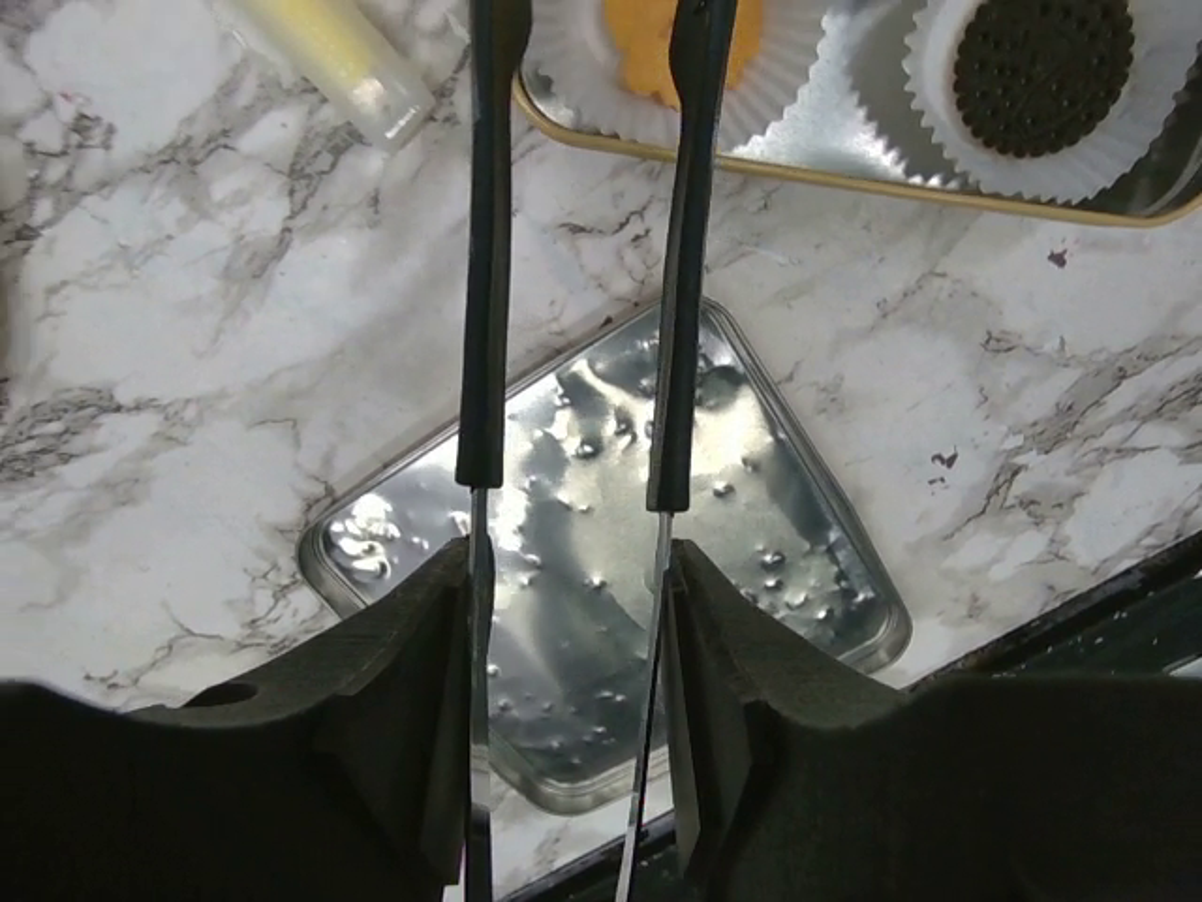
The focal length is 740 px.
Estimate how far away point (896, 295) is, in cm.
24.9
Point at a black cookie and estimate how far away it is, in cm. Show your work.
Pixel: (1041, 64)
Opposite edges: (955, 78), (1127, 78)
Size in pixels = 1127 − 955 = 172 px
Physical size ≈ 4.8 cm
Distance from the camera = focal length × physical size ÷ size in pixels = 740 × 4.8 ÷ 172 = 20.7 cm
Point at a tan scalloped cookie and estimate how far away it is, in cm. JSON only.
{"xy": [641, 47], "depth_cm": 20.2}
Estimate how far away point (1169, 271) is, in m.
0.25
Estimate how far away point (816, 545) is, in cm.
29.1
